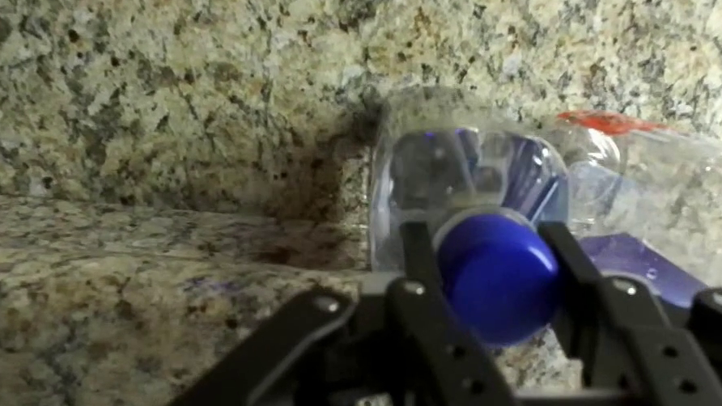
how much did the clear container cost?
Can't tell from the photo
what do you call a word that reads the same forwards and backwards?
It's called a palindrome.
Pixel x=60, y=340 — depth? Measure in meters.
0.207 meters
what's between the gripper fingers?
A round blue cap
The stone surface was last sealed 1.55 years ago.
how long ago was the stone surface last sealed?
It was last sealed 1.55 years ago.
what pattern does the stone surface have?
Tan, grey and dark speckles
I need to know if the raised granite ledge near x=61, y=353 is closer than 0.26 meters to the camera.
Yes
